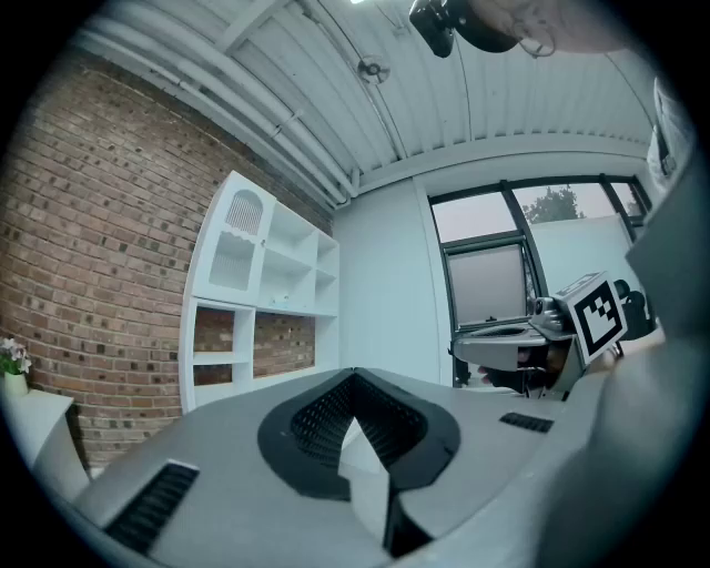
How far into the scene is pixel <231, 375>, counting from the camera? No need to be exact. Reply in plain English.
Along the camera's viewing axis, pixel <231, 375> is 0.8 meters out.

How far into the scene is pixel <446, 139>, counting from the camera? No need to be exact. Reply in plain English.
Along the camera's viewing axis, pixel <446, 139> is 1.3 meters out.

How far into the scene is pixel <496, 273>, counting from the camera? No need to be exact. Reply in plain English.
Along the camera's viewing axis, pixel <496, 273> is 1.3 meters out.

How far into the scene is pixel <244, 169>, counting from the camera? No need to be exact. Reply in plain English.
Along the camera's viewing axis, pixel <244, 169> is 1.0 meters out.

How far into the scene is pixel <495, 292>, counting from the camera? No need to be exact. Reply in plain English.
Along the camera's viewing axis, pixel <495, 292> is 1.3 meters out.

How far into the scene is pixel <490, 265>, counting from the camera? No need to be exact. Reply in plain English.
Along the camera's viewing axis, pixel <490, 265> is 1.3 meters out.

